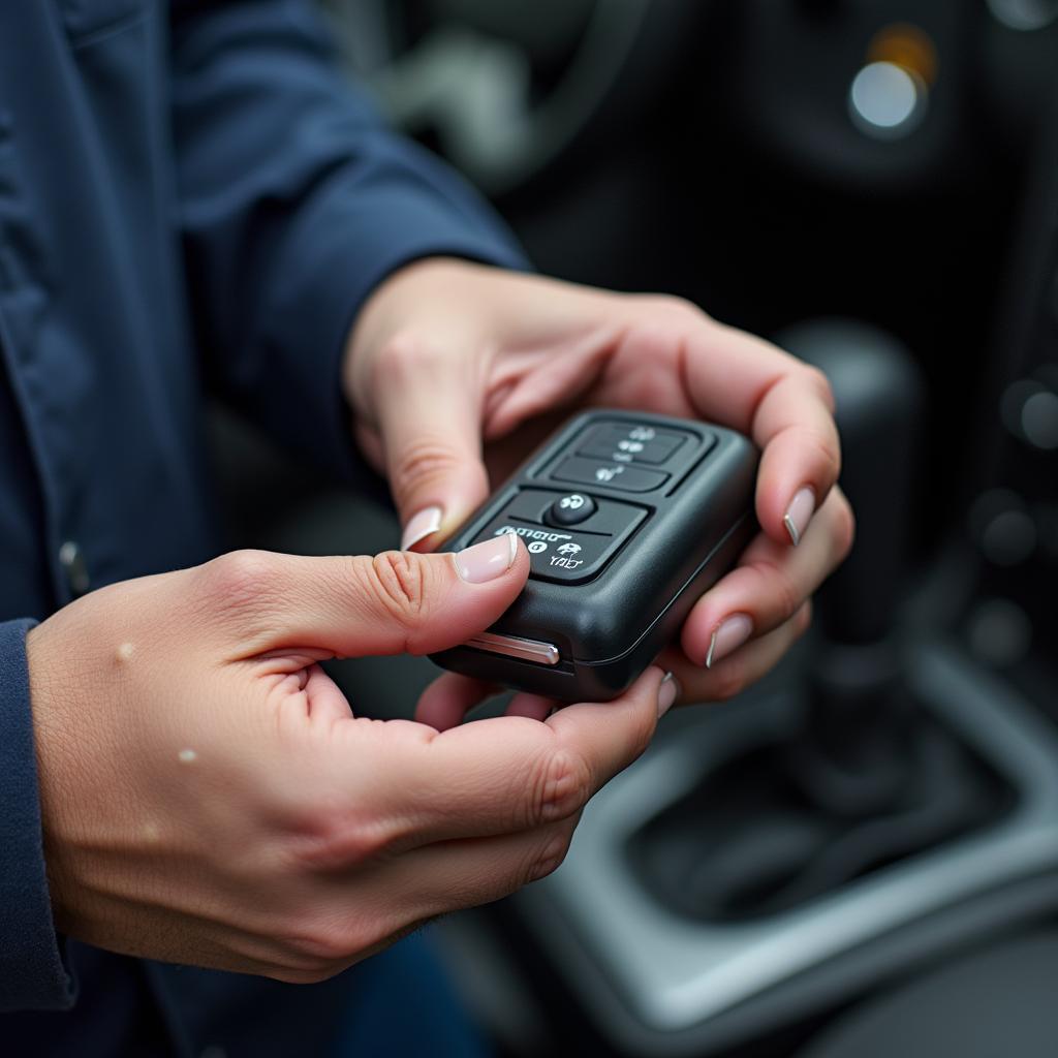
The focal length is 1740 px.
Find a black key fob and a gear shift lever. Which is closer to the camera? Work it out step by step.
Black key fob: pixel (609, 550), depth ≈ 39.7 cm
Gear shift lever: pixel (849, 697), depth ≈ 63.9 cm
Compare the depths: 39.7 < 63.9
Answer: black key fob
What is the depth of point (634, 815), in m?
0.677
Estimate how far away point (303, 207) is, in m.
0.514
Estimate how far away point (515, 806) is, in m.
0.360
